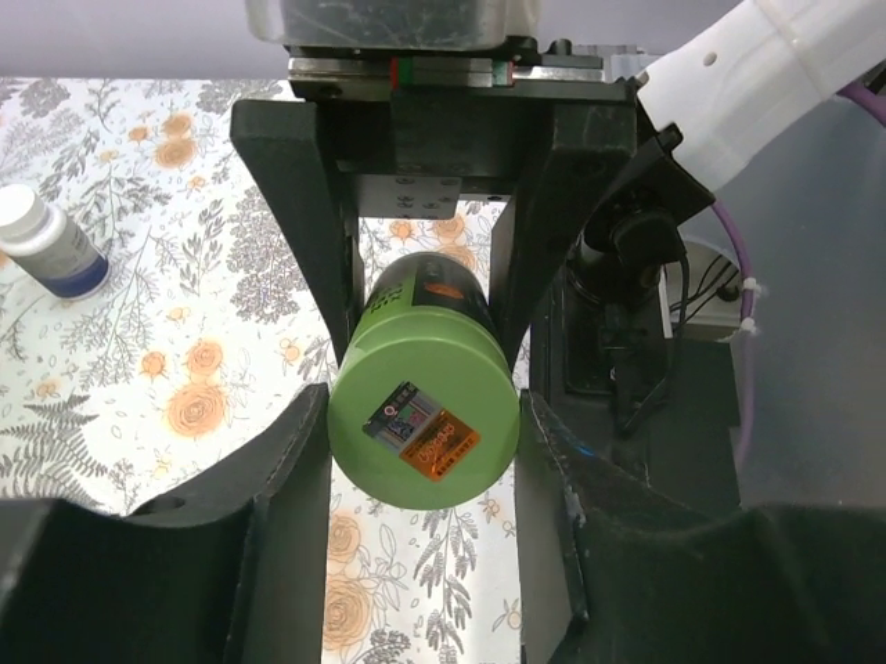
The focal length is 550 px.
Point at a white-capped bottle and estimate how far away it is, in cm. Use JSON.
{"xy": [44, 241], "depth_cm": 38.7}
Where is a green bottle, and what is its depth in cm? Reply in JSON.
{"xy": [422, 397], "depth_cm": 13.3}
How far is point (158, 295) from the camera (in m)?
0.438
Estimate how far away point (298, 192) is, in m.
0.145
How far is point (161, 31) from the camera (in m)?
0.573
